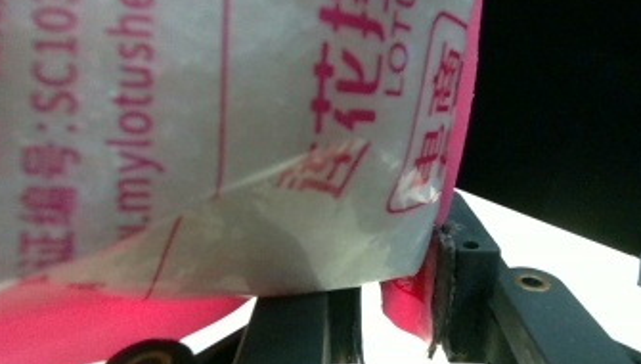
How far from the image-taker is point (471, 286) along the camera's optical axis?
0.238 feet

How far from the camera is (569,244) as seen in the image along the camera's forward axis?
0.250 meters

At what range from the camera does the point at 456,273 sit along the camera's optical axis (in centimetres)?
7.2

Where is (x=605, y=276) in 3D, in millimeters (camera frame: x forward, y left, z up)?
(223, -163, -54)

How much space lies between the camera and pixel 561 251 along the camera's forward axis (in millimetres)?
241

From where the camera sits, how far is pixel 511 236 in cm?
24.9

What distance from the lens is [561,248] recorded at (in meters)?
0.245

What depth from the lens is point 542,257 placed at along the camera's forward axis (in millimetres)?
236

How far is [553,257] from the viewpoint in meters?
0.237

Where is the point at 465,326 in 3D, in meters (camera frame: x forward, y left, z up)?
(0.075, -0.027, -0.027)

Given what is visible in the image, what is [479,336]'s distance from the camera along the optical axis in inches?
2.97
